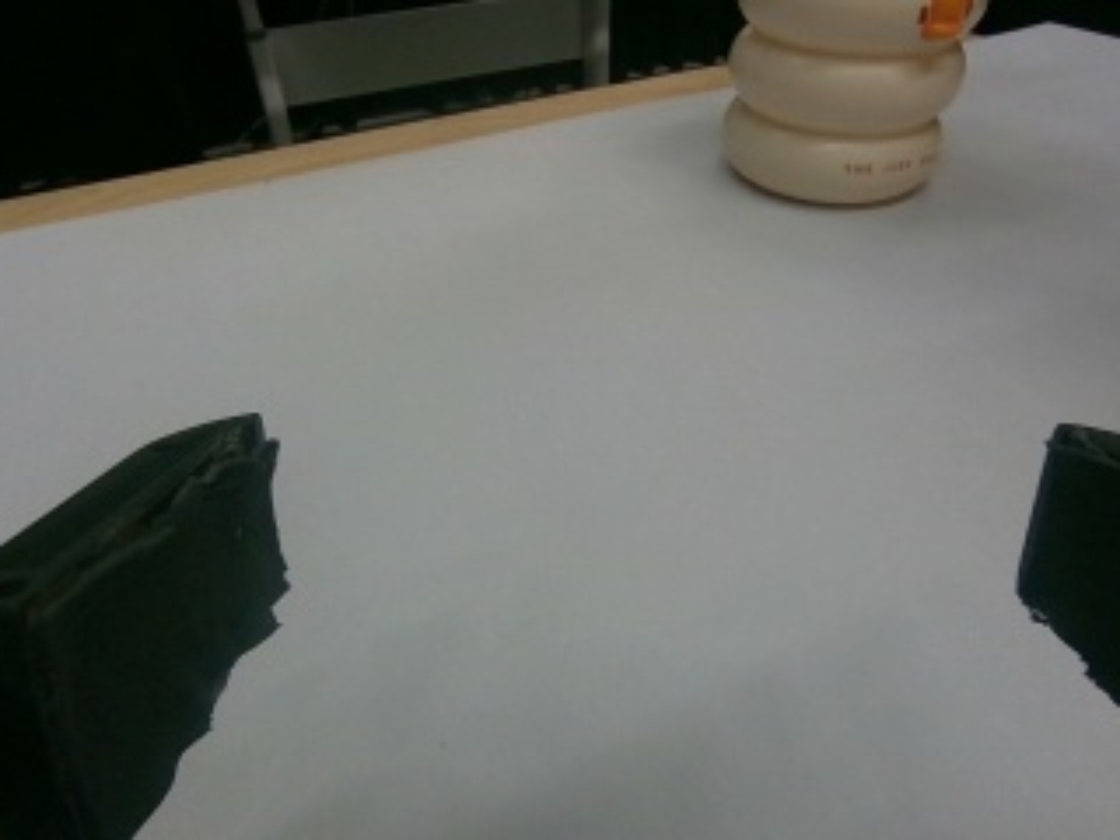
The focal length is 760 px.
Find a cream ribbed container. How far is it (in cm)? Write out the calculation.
Position in the image: (848, 64)
Edge pixels: (736, 101), (950, 101)
Span in pixels = 950 - 736 = 214 px
True span: about 9.1 cm
Depth = focal length * true span / span in pixels = 760 * 9.1 / 214 = 32.3 cm
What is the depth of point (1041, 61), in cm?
51.6
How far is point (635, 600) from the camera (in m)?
0.186
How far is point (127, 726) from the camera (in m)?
0.062
